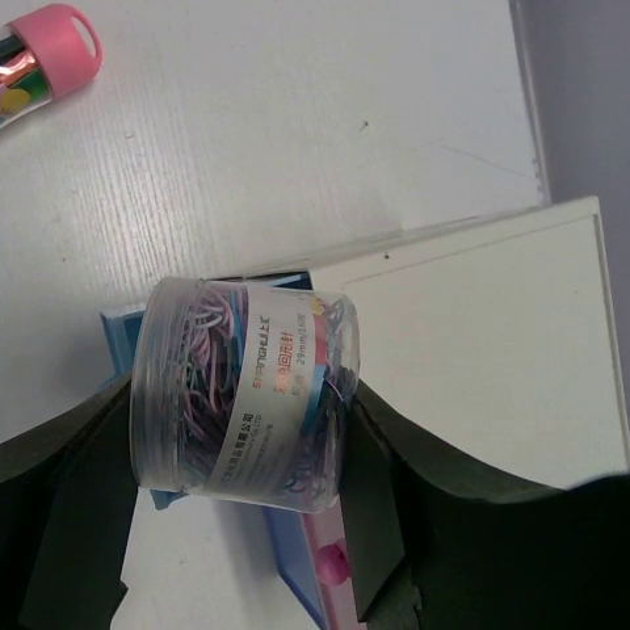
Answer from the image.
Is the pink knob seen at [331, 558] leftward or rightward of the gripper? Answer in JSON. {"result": "right"}
